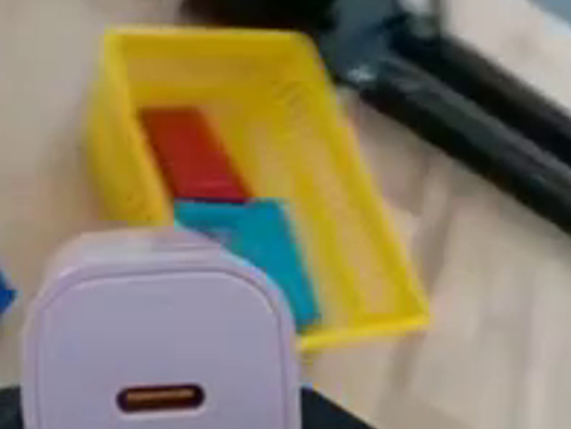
Query: i need the depth for point (299, 192)
Result: Around 46.2 cm.
Query: does point (149, 186) sit further than 60 cm away from the lens
Yes or no?
Result: No
Query: Compare the depth of point (308, 326) and point (297, 59). Which is farther?
Result: Point (297, 59), by depth.
Query: distance from camera to point (265, 181)?
Result: About 46.8 cm from the camera.
Query: What's the distance from my viewpoint to point (236, 71)?
Result: Depth: 46.0 cm.
